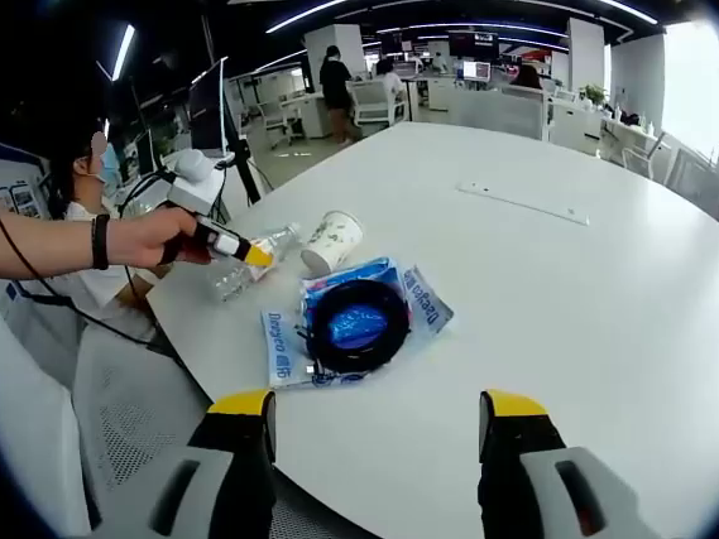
Q: what's the real distance the surface at <446, 85> to the surface at <310, 486>
A: 597.5 centimetres
Q: From the camera, how far is the surface at <310, 486>?
A: 17.9 centimetres
Q: Please compare the surface at <509, 90> and the surface at <446, 85> and say which is nearer to the camera.
A: The surface at <509, 90>
